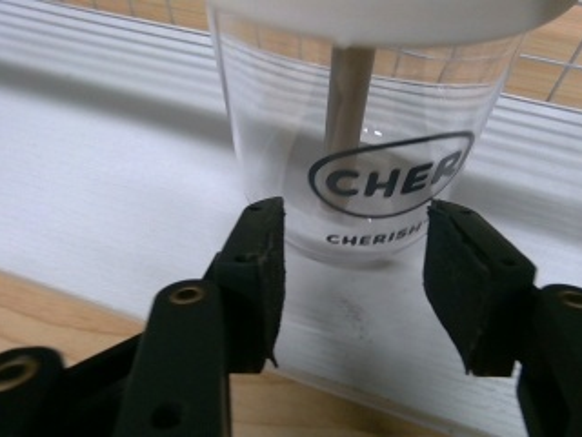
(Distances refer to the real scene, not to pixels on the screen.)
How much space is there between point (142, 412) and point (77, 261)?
4.16 inches

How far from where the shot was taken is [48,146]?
0.169m

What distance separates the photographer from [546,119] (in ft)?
0.563

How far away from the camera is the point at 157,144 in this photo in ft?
0.549

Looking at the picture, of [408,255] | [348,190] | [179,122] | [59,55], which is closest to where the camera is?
[348,190]

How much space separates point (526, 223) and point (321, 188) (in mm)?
86

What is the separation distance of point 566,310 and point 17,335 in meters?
0.161

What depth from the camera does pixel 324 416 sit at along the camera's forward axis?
12.0 cm

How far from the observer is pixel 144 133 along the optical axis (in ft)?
0.562

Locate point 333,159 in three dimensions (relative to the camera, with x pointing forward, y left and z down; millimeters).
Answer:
(103, -11, -15)

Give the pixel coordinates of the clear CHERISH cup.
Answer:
[366,155]

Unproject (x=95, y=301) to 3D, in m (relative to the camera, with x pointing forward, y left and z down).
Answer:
(0.129, 0.061, 0.026)

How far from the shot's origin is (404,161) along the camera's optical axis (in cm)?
10.1

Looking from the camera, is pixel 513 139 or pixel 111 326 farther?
pixel 513 139

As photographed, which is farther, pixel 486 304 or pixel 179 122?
pixel 179 122

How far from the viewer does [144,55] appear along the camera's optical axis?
204 millimetres

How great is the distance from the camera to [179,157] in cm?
16.2

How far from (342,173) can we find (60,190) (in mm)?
112
